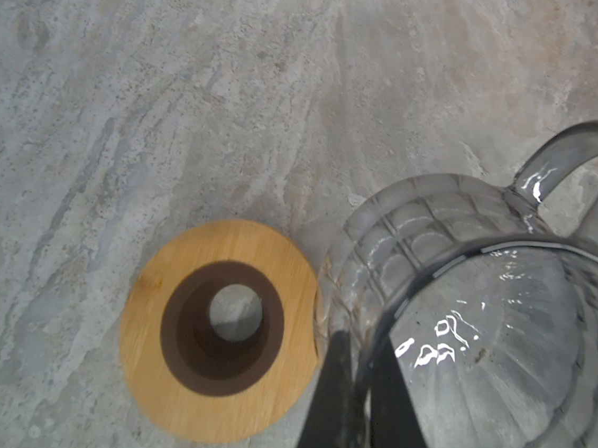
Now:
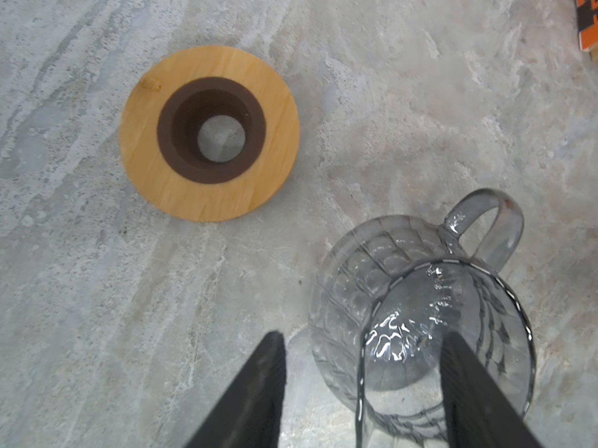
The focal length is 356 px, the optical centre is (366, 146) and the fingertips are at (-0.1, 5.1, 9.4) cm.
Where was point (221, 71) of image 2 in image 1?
[228, 252]
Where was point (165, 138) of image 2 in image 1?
[170, 346]
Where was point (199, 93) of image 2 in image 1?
[205, 283]
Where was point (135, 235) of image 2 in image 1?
[150, 436]
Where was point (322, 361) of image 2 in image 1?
out of view
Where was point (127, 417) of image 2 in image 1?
out of view
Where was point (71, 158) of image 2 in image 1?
[75, 352]
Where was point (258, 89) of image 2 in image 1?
[272, 269]
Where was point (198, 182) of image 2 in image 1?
[210, 395]
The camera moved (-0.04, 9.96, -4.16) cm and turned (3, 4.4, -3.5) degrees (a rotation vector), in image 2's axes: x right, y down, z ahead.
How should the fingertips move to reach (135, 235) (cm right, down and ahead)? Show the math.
In image 1: (150, 436)
Lens distortion: small
Corrected for the turn = (150, 436) rotated by (-3, -4.4, 3.5) degrees = (79, 470)
Shift in y = 470 − 235 = 235 px
Pixels from centre = 470 − 146 = 324 px
Depth = (focal length × move down − pixels from centre × move ahead) ÷ shift = (356 × 9.96 − 324 × (-4.16)) ÷ 235 = (3545.76 − (-1347.84)) ÷ 235 = 4893.6 ÷ 235 = 20.8 cm
Right of the camera ≈ -13.5 cm
Down from the camera ≈ 4.9 cm
Offset = (right, down, depth) − fingertips = (-13.5, 4.9, 20.8) − (-0.1, 5.1, 9.4) = (-13.4, -0.2, 11.4) cm
If I closed now, would that point be between the fingertips? no
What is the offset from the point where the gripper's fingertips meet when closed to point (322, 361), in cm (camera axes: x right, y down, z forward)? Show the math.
In image 1: out of view, so can't triangulate
Depth by eye ≈ 21.2 cm
Right of the camera ≈ -2.6 cm
Down from the camera ≈ 12.0 cm
Offset = (right, down, depth) − fingertips = (-2.6, 12.0, 21.2) − (-0.1, 5.1, 9.4) = (-2.5, 6.9, 11.8) cm
If I closed now, would that point be between the fingertips? no
